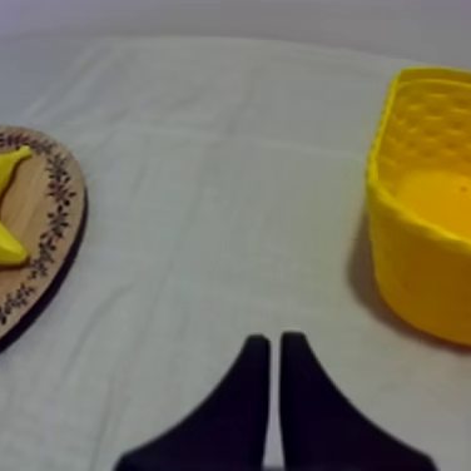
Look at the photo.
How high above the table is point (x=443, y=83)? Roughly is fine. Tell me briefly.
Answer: Its height is 93 mm.
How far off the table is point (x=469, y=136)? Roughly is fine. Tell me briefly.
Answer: It's 45 mm up.
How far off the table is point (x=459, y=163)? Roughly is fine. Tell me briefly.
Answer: It's 16 mm up.
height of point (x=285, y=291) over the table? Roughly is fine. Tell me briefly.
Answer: Its height is 0 mm.
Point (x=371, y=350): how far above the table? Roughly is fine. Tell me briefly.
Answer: Its height is 0 mm.
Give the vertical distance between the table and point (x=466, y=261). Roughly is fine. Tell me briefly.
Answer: It's 95 mm up.
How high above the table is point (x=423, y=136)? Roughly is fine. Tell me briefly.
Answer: Its height is 39 mm.
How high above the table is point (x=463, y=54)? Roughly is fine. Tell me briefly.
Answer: It's 29 mm up.
